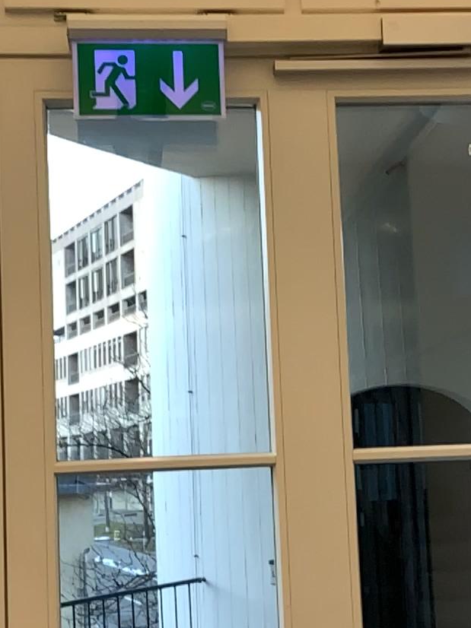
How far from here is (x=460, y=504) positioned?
4271mm

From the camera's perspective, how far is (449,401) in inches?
170

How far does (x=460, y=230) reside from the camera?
13.9 feet

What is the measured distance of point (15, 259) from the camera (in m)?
2.51

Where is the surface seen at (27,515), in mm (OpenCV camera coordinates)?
(-420, 408, 2450)

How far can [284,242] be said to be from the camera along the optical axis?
256cm

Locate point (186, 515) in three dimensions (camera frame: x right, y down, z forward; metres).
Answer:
(-0.20, 0.81, 4.88)

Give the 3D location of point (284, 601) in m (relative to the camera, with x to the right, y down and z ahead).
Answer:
(0.10, 0.59, 2.48)

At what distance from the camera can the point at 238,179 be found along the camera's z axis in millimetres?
2730

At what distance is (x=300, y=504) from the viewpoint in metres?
2.48

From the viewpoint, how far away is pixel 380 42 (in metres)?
2.61

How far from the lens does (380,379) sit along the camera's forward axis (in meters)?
4.41
